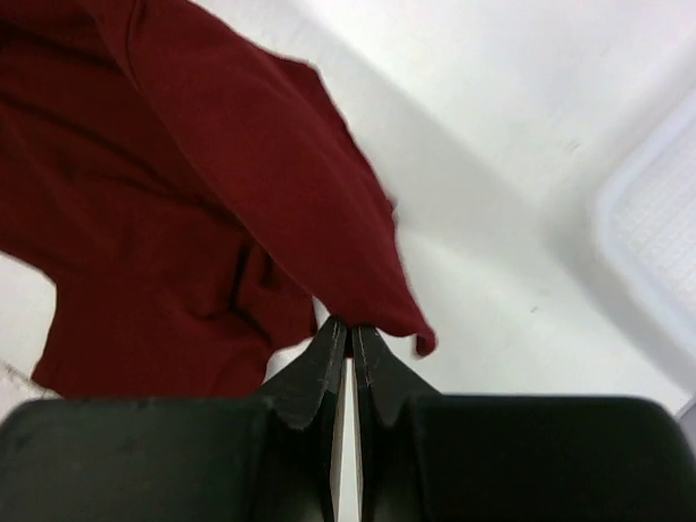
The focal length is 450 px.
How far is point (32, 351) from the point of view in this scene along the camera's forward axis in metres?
0.40

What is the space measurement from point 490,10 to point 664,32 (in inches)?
5.62

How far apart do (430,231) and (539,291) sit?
0.11 m

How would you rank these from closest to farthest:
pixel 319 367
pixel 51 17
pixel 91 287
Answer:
pixel 319 367 < pixel 51 17 < pixel 91 287

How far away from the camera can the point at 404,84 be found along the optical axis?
36.4 centimetres

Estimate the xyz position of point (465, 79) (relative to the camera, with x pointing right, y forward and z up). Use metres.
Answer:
(0.096, 0.363, 0.148)

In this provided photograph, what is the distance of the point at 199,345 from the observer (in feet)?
1.24

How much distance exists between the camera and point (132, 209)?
1.192ft

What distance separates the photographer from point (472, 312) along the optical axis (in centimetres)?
39.6

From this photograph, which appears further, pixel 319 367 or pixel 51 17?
pixel 51 17

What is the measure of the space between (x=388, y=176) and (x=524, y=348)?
0.20 m

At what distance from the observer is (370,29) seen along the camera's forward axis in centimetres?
35.6

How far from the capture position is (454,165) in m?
0.38

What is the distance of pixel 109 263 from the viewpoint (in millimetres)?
375

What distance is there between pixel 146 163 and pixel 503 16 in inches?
12.13

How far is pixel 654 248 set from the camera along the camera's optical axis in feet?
1.27

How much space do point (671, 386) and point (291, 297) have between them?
0.36 m

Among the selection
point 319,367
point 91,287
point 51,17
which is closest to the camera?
point 319,367

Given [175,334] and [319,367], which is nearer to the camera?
[319,367]

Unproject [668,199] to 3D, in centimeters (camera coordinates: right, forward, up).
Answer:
(27.5, 38.0, 5.3)

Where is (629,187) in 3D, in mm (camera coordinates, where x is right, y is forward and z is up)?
(240, 378, 63)
